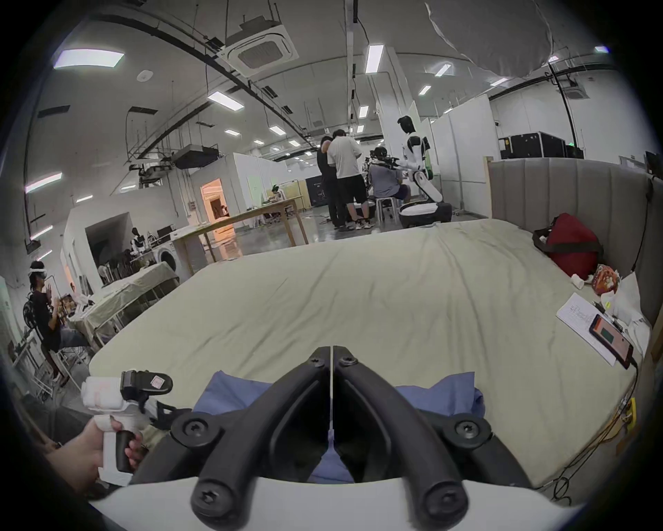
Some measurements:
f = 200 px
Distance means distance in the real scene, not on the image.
d(the spot at pixel (160, 282), the spot at pixel (311, 191)): 715 cm
range the spot at pixel (347, 211) to the spot at pixel (314, 303): 288 cm
more remote of the spot at pixel (341, 137) and the spot at pixel (432, 255): the spot at pixel (341, 137)
